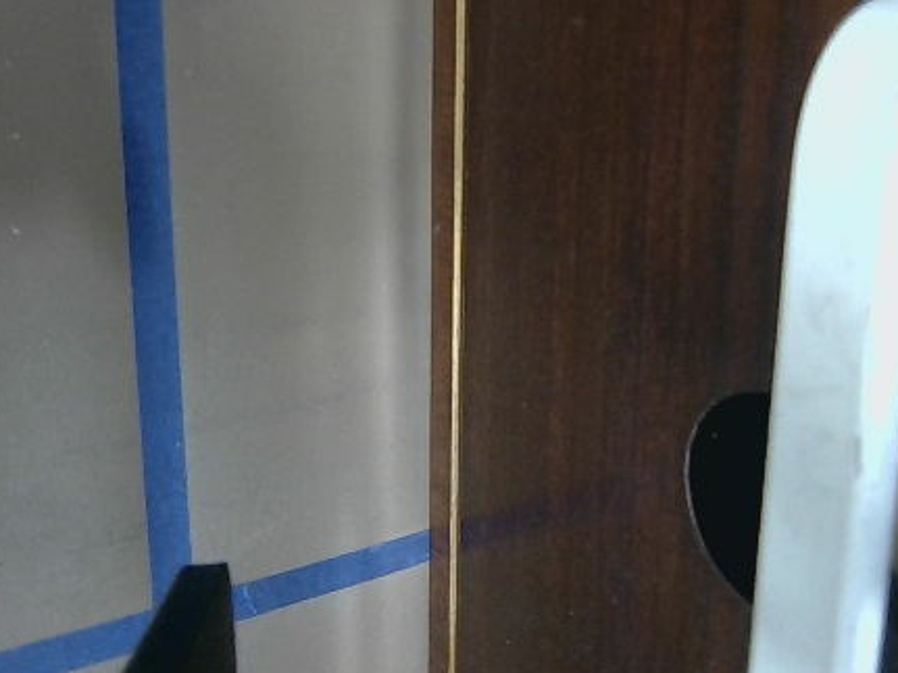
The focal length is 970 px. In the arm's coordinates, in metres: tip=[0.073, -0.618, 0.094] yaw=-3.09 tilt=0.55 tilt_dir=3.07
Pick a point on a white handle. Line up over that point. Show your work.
White handle: at (894, 67)
Spot straight below the gripper: (293, 405)
Offset right in the image ≈ 0.003 m
Offset up in the image ≈ 0.083 m
Image right, in the arm's axes = (cos(yaw), sin(yaw)) = (cos(-3.09), sin(-3.09)) = (-0.999, -0.052)
Image up, in the arm's axes = (-sin(yaw), cos(yaw)) = (0.052, -0.999)
Move = offset right × image right + offset up × image up = 0.003 × (-0.999, -0.052) + 0.083 × (0.052, -0.999) = (0.001, -0.083) m
New position = tip + move = (0.073, -0.618) + (0.001, -0.083) = (0.074, -0.701) m
Distance to move = √(0.001² + (-0.083)²) = 0.083 m
Lined up already (within 0.02 m)? 0.083 ≥ 0.02, so no
